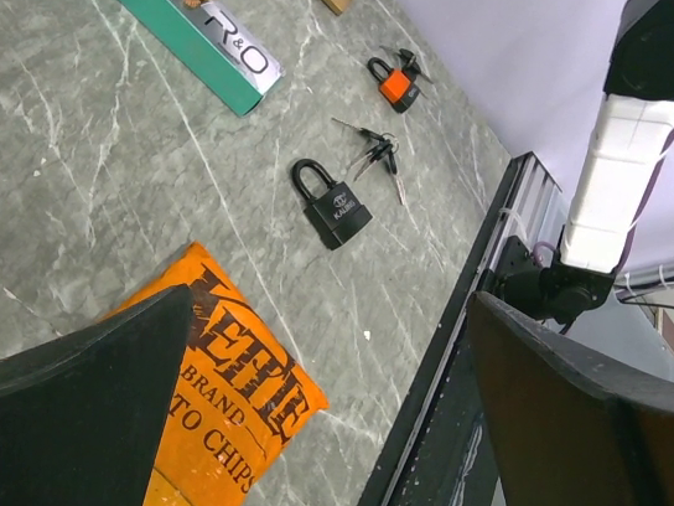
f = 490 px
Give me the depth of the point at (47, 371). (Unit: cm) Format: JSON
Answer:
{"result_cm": 8.4}
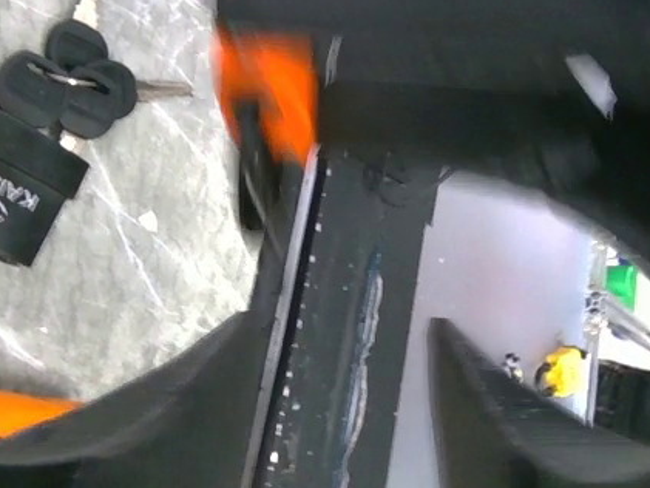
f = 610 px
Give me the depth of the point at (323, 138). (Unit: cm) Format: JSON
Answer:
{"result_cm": 16.3}
